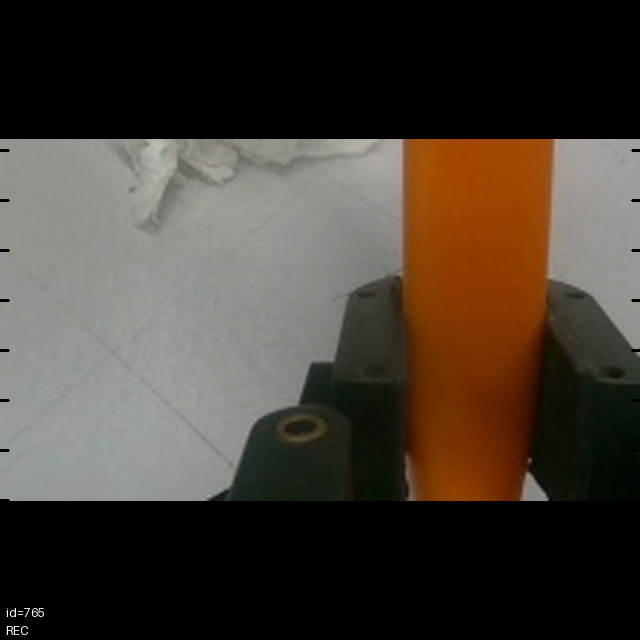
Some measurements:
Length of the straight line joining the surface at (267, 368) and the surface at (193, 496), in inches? ~1.6 inches
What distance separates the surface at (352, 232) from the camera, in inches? ~8.2 inches
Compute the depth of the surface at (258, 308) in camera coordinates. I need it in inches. ~7.8 inches
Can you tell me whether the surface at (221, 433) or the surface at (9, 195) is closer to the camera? the surface at (221, 433)
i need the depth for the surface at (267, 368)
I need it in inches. ~7.3 inches
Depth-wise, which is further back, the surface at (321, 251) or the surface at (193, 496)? the surface at (321, 251)
